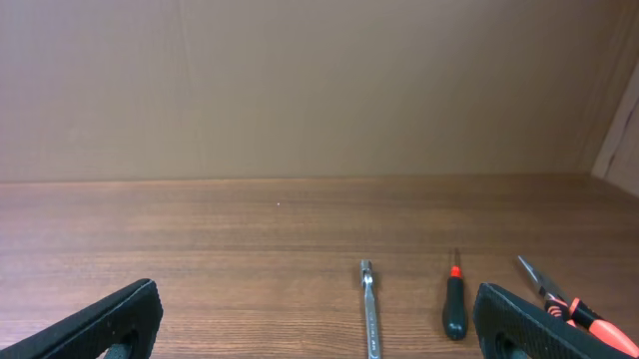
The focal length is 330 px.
**The orange pliers @ (575, 313): lateral and vertical shift needed to align the TCP?
Options: 10 inches left and 7 inches up | 10 inches right and 7 inches up | 10 inches left and 7 inches down | 10 inches right and 7 inches down**
10 inches right and 7 inches down

**Please say distance from gripper finger tip until the wrench @ (366, 267).
Options: 11 inches | 25 inches**
11 inches

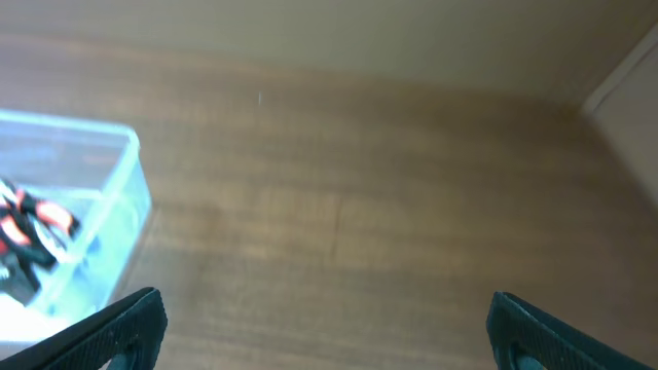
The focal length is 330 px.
**Please say distance from gripper finger tip until the container @ (69, 158).
Options: 8 inches | 14 inches | 27 inches**
14 inches

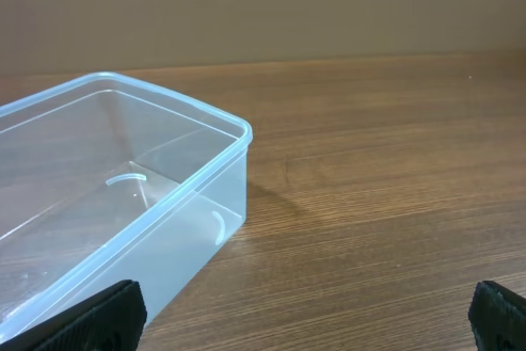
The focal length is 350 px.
**Please say distance from gripper finger tip until the container @ (107, 159).
Options: 13 inches | 28 inches | 61 inches | 6 inches**
13 inches

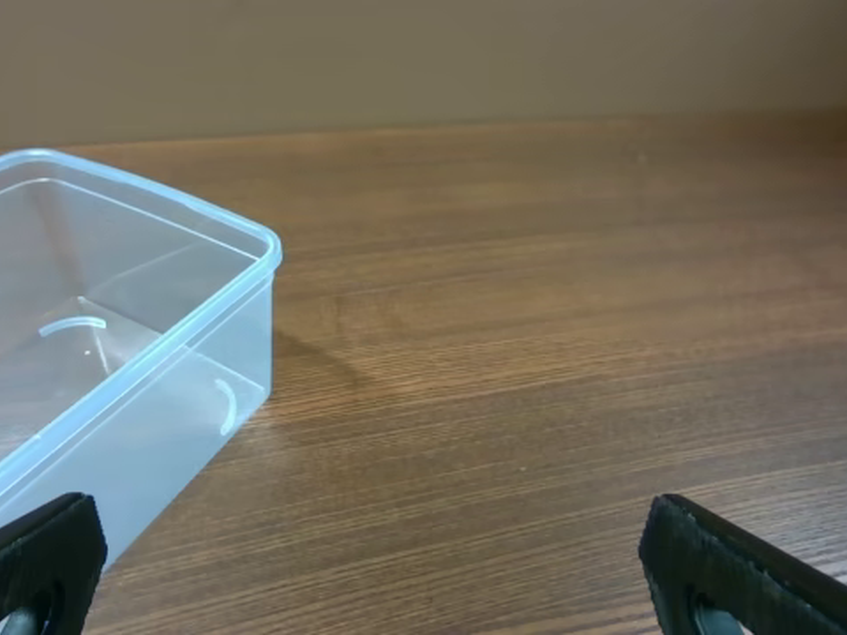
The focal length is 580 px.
**Please say distance from gripper finger tip until the container @ (41, 293).
Options: 13 inches | 21 inches**
13 inches

